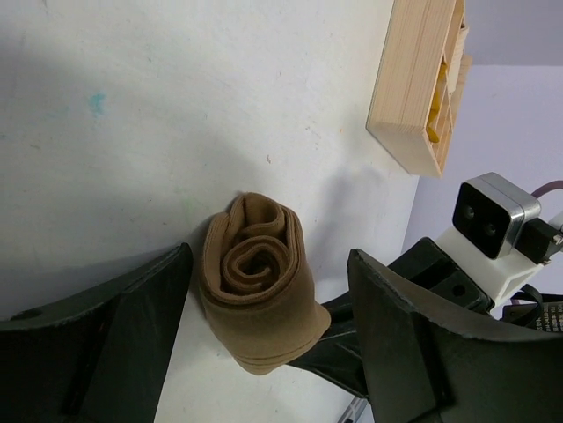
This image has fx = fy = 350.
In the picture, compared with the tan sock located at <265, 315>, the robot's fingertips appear higher.
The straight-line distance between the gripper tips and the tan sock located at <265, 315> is 2.6 centimetres.
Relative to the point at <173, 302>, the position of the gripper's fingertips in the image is higher.
